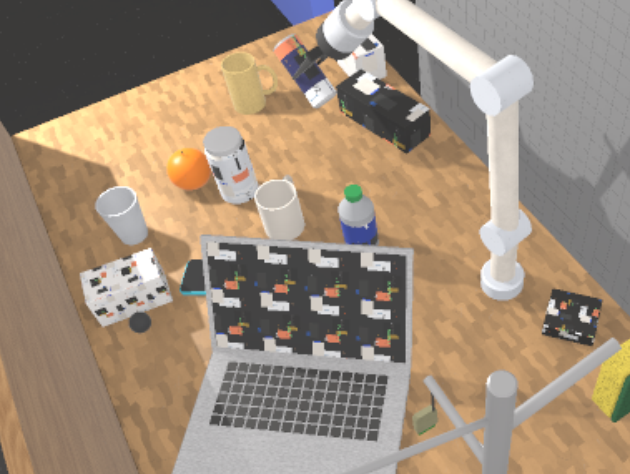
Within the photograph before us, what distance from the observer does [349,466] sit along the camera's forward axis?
3.495 feet

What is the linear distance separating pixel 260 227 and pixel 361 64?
1.438ft

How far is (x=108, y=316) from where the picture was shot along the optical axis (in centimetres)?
130.5

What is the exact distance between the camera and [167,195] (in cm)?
150.3

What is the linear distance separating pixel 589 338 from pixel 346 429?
40.8 centimetres

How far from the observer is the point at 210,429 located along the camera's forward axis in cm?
114.3

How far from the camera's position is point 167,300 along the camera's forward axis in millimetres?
1324

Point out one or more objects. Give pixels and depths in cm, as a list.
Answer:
- bottle (358, 218): 125.2 cm
- box (384, 110): 146.0 cm
- laptop (301, 366): 118.7 cm

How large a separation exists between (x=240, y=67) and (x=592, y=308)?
35.30 inches

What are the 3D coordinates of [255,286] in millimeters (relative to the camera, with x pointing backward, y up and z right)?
(-1170, -79, -92)

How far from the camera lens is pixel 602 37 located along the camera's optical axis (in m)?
1.28

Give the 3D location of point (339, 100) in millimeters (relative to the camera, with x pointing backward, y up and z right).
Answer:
(-1554, 283, 54)

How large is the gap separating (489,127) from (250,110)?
2.456ft

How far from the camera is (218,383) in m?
1.19

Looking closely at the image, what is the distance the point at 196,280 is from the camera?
4.403 ft
